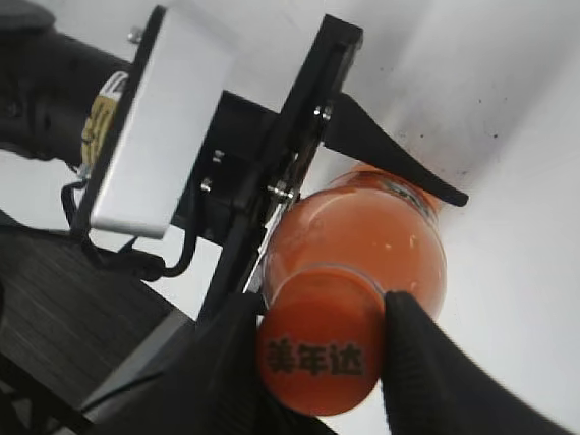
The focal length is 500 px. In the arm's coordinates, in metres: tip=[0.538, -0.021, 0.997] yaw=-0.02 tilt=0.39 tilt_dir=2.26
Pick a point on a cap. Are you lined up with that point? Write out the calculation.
Cap: pixel (321, 352)
Where the gripper would land: (323, 330)
Gap right in the image ~ 0.004 m
Gap up in the image ~ 0.001 m
Image right, in the arm's axes = (cos(yaw), sin(yaw)) = (cos(-0.02), sin(-0.02)) = (1.000, -0.020)
Image up, in the arm's axes = (-sin(yaw), cos(yaw)) = (0.020, 1.000)
Move = gap right * image right + gap up * image up = 0.004 * (1.000, -0.020) + 0.001 * (0.020, 1.000) = (0.004, 0.001) m
Goal = tip + move = (0.538, -0.021) + (0.004, 0.001) = (0.542, -0.020) m
Length of the move = sqrt(0.004**2 + 0.001**2) = 0.004 m
Lined up (within 0.02 m)? 0.004 < 0.02, so yes
